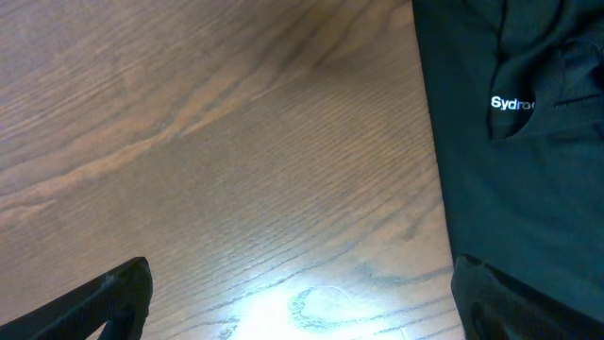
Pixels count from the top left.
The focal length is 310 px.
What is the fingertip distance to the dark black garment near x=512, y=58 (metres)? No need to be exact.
0.28 m
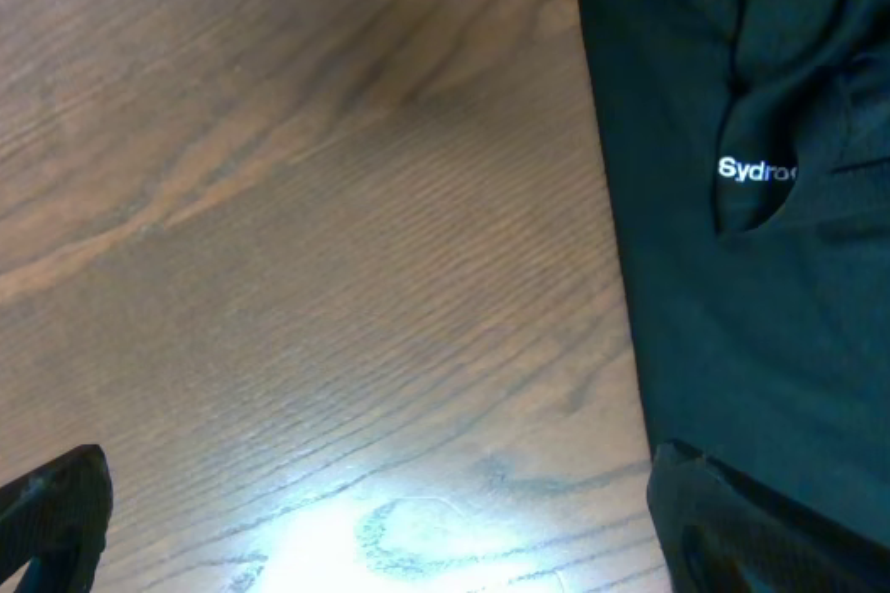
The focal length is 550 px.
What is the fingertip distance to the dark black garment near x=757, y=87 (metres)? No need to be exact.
0.28 m
